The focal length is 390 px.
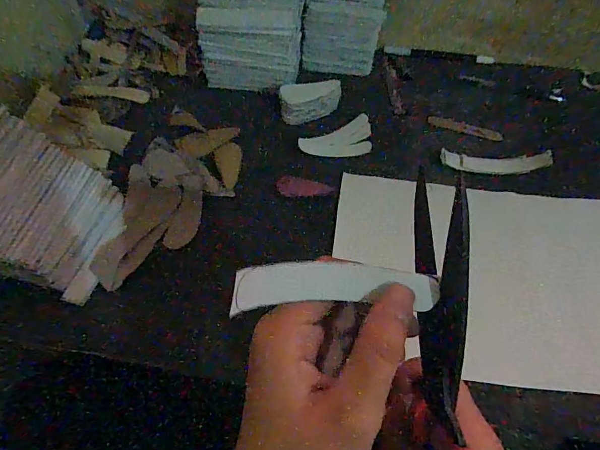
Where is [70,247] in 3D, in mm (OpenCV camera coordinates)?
(-207, 20, 352)

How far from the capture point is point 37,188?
0.337 m

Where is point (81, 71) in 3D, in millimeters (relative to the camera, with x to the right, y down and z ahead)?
(-251, -177, 448)

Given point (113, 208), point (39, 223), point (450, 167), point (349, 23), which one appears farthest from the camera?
point (349, 23)

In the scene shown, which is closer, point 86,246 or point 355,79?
point 86,246

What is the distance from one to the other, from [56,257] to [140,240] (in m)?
0.070

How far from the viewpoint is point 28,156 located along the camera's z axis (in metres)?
0.335

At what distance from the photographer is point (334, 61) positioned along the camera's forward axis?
49.0 cm

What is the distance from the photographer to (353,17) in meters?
0.466

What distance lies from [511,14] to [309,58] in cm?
26.1

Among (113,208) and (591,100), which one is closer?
(113,208)

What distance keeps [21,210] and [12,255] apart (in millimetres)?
38

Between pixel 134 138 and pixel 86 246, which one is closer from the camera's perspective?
pixel 86 246

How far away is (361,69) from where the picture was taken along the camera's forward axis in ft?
1.628

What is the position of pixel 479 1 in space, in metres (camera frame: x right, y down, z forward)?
(0.225, -0.280, 0.488)

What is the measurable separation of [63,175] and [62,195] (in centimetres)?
1.9

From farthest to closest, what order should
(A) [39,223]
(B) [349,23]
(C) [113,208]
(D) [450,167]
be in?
1. (B) [349,23]
2. (D) [450,167]
3. (C) [113,208]
4. (A) [39,223]

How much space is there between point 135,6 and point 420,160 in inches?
15.37

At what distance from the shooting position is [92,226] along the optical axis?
0.367 meters

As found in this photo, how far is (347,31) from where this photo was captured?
0.474 m

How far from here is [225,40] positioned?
0.456 m

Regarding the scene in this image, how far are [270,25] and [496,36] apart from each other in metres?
0.294

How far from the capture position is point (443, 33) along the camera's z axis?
51.1cm
